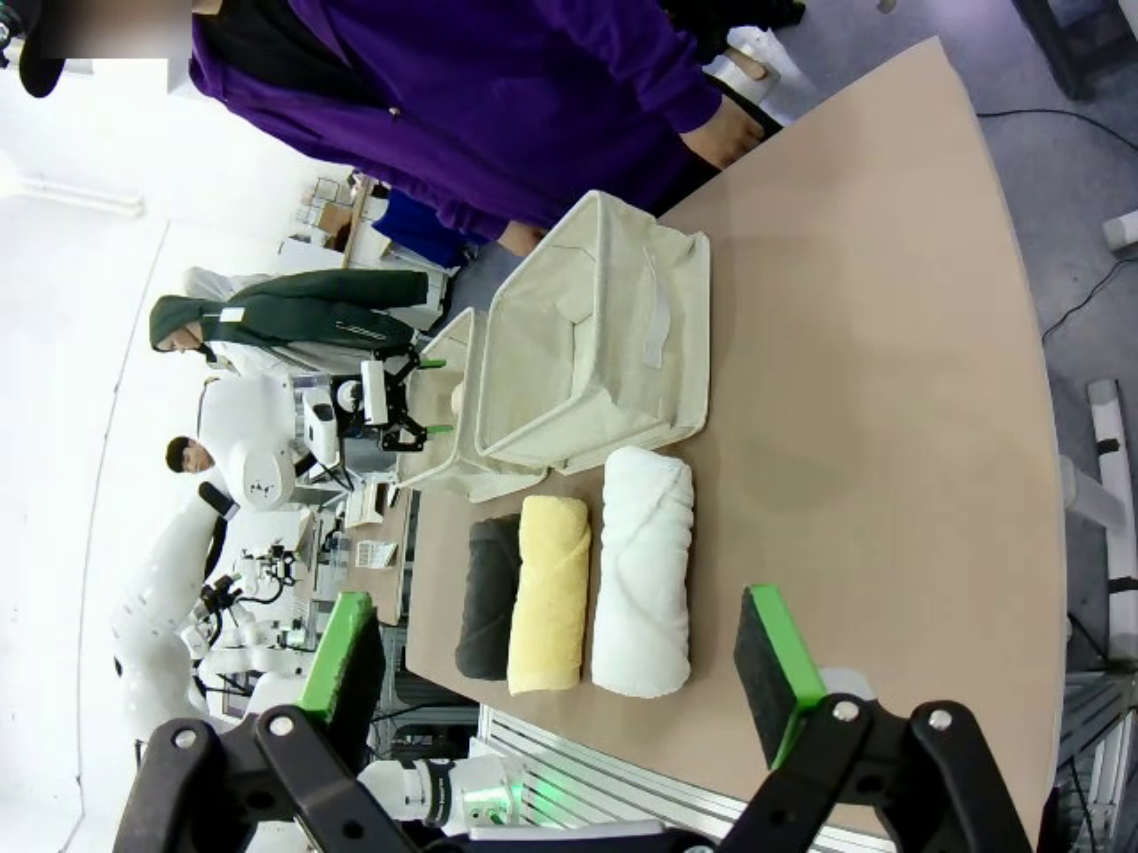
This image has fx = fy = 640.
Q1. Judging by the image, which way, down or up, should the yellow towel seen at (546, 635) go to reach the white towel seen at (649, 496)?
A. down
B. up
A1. B

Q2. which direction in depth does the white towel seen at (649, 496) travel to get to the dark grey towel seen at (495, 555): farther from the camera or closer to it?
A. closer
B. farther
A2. B

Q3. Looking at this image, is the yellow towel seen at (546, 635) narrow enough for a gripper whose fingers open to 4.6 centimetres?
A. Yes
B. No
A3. B

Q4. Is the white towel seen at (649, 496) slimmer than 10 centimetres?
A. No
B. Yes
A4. B

